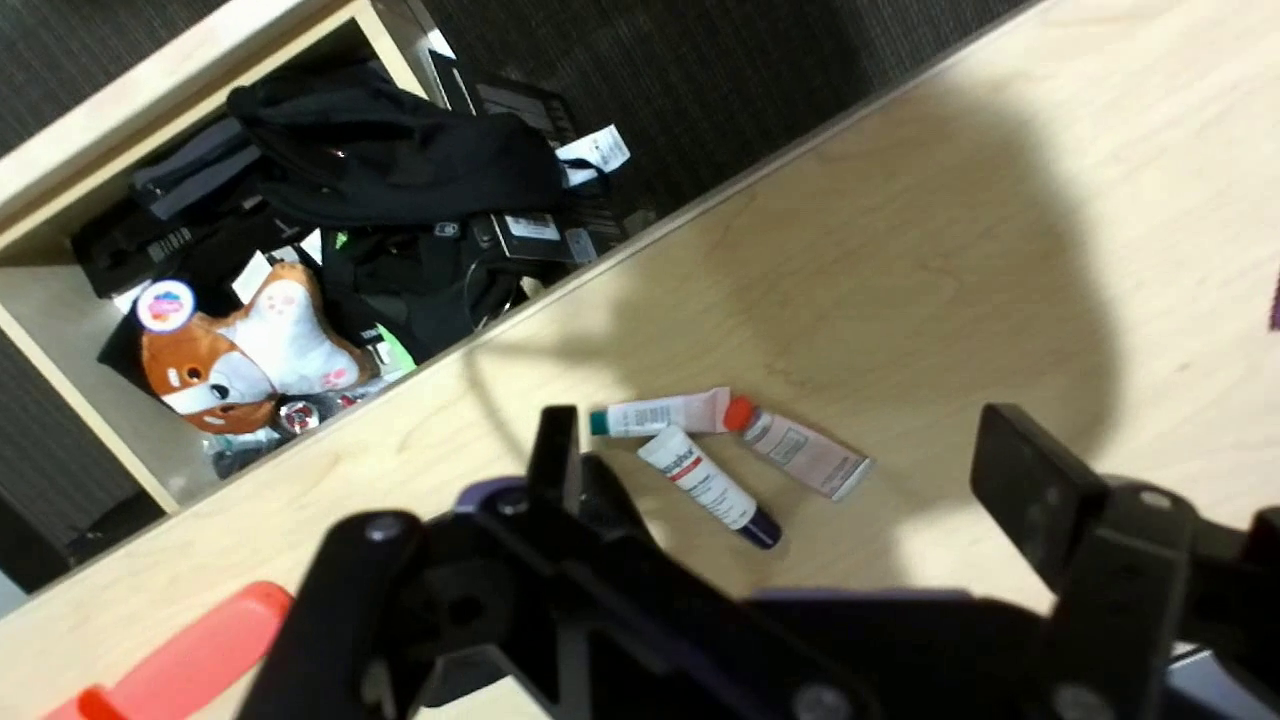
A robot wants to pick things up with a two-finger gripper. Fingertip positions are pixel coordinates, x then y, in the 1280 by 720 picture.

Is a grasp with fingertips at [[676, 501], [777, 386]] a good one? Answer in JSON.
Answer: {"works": true}

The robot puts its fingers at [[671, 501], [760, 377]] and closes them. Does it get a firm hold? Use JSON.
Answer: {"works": true}

